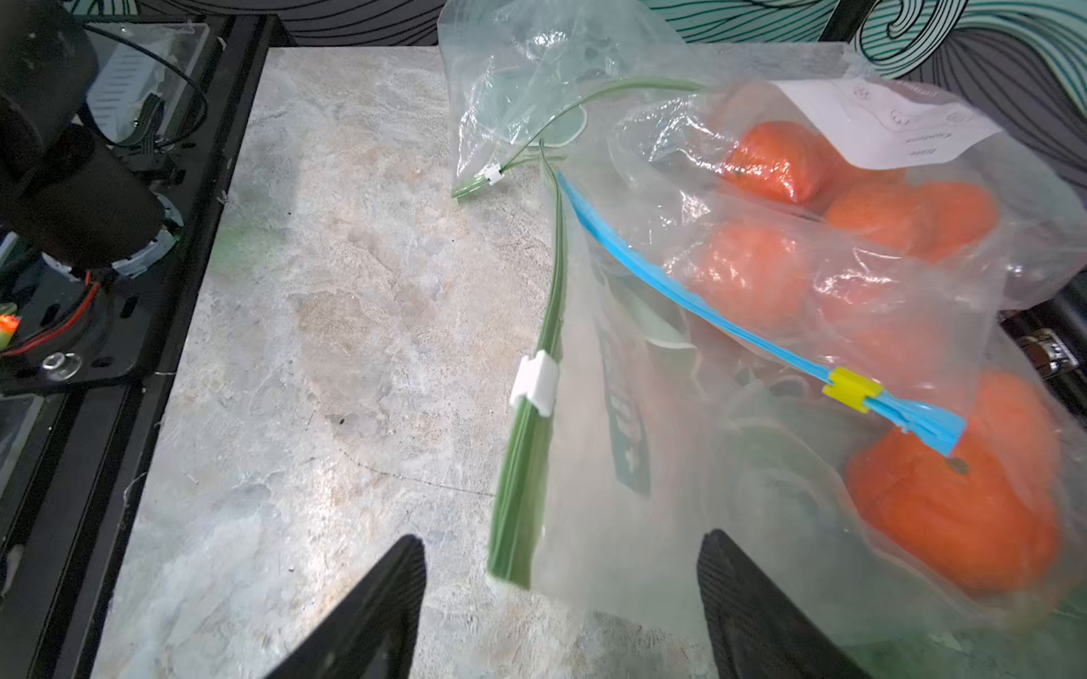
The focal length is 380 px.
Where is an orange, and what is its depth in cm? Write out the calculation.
Position in the image: (775, 166)
Opposite edges: (739, 142), (823, 182)
Span in pixels = √((823 - 739)² + (182 - 142)²) = 93 px
Actual span ≈ 5.0 cm
Depth = focal length × actual span / span in pixels = 380 × 5.0 / 93 = 20.4 cm
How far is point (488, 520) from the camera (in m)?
0.204
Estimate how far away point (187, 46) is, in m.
0.365
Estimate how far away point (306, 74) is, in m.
0.374
